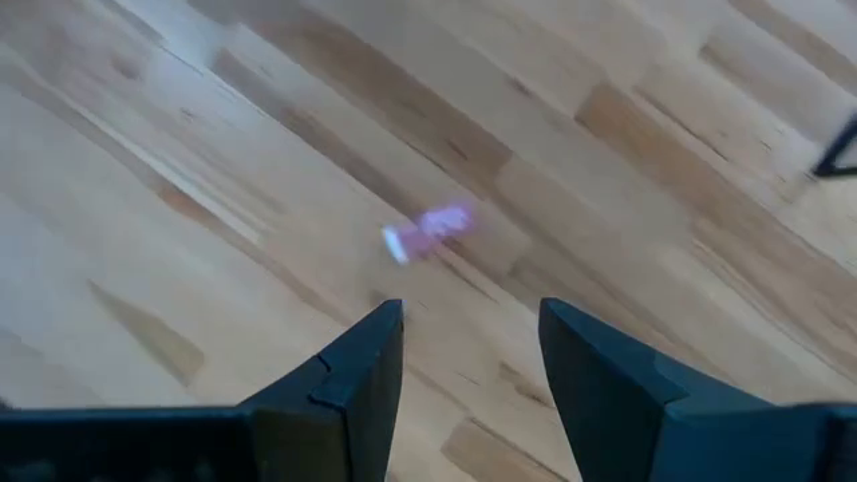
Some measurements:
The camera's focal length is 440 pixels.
**Distance the end effector must still advance to draw level with the pink bottle @ (429, 230), in centimetres? A rough figure will do.**
roughly 21 cm

**If the gripper were to line up with the pink bottle @ (429, 230), would it shift left or right?**
left

